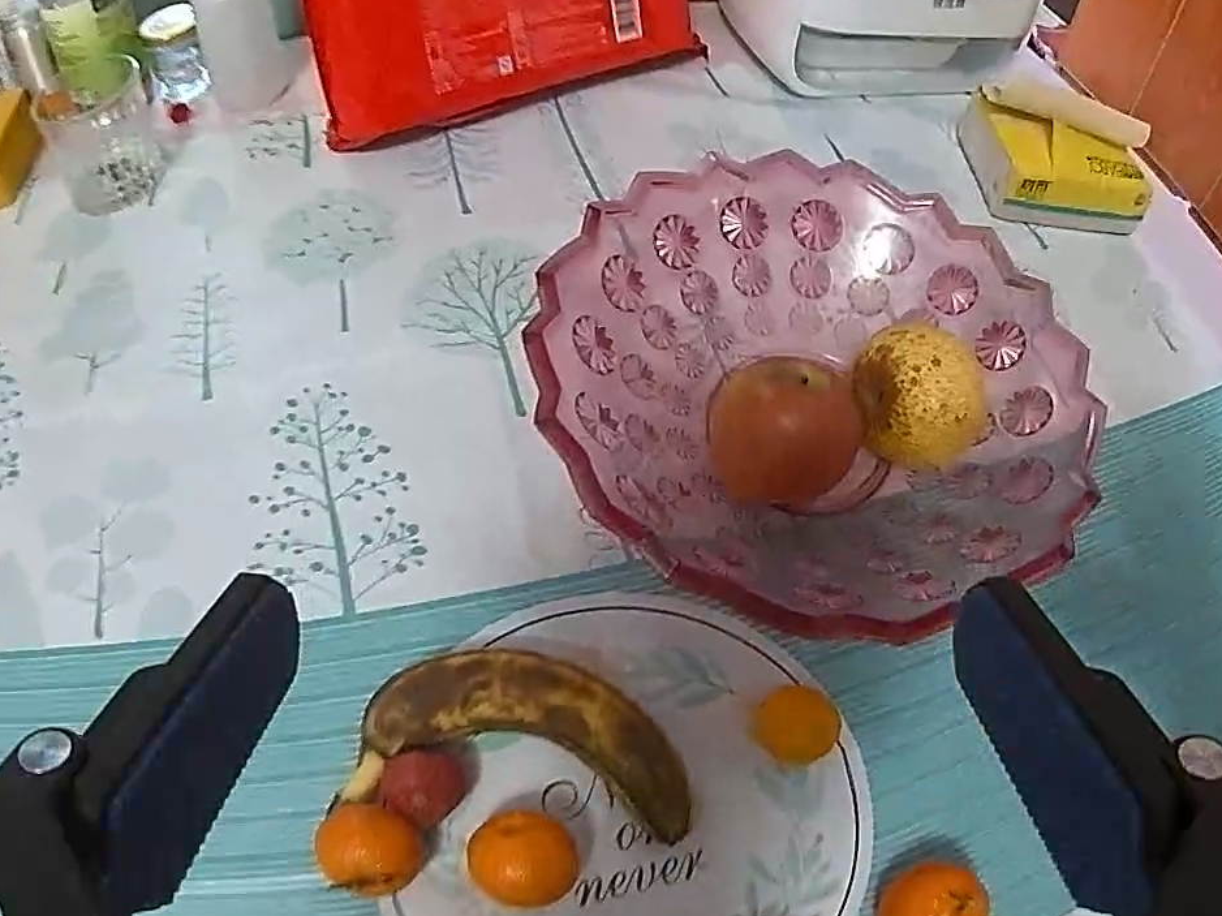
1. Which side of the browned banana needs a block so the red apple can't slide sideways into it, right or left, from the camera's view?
right
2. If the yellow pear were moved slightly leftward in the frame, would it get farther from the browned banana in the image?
no
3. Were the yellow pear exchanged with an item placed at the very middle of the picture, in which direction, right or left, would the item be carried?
right
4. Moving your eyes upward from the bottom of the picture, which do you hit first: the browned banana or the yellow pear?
the browned banana
